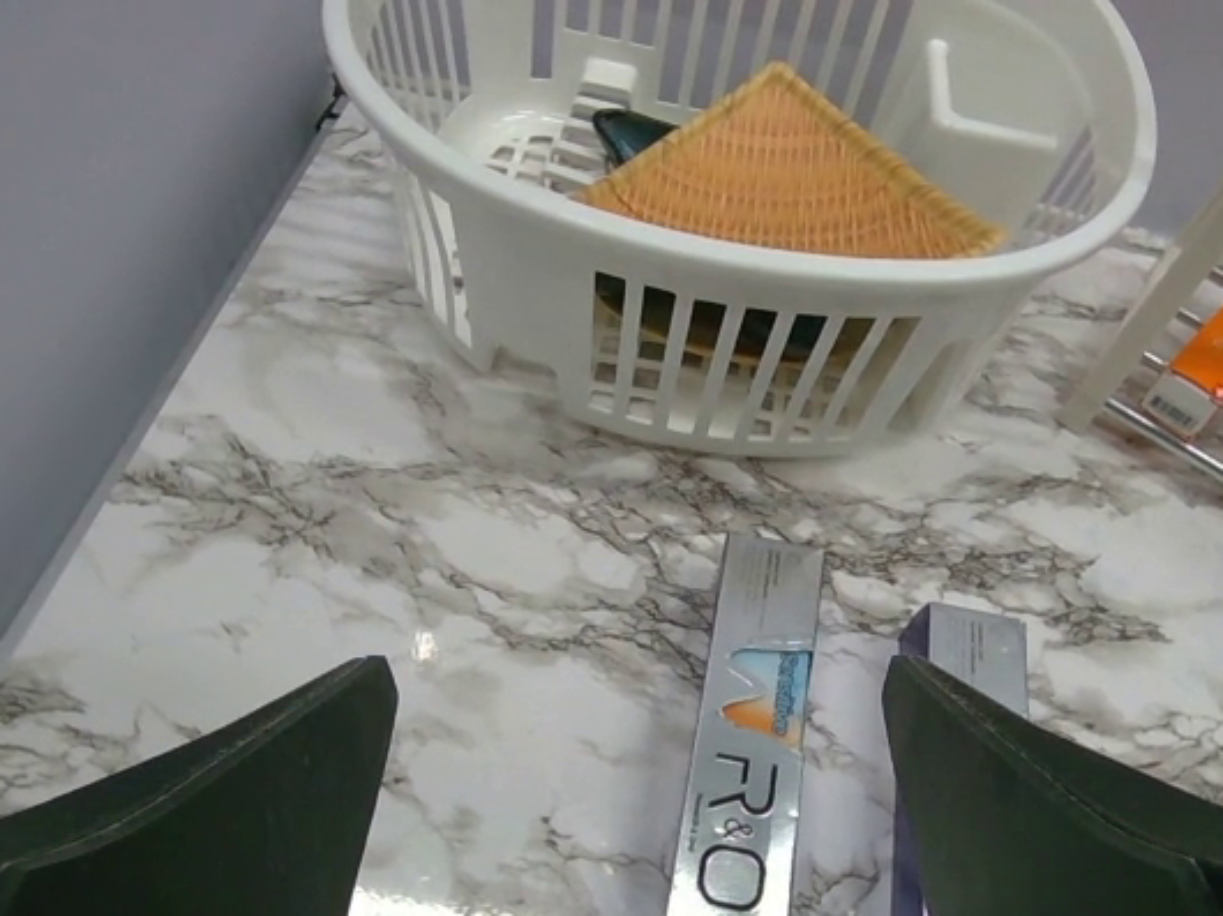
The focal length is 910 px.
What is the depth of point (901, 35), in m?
0.567
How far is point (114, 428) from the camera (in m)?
0.487
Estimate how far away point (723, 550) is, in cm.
43.2
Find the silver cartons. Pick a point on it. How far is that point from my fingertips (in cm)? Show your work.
Where the fingertips would meet: pixel (629, 679), depth ≈ 14.9 cm
Silver cartons: pixel (751, 774), depth ≈ 36.9 cm
Ahead = object depth - fingertip depth = 36.9 - 14.9 = 22.0 cm
Right of the fingertips ≈ 4.0 cm
Down from the fingertips ≈ 6.7 cm
Total distance = √(ahead² + right² + down²) = √(22.0² + 4.0² + 6.7²) = 23.3 cm
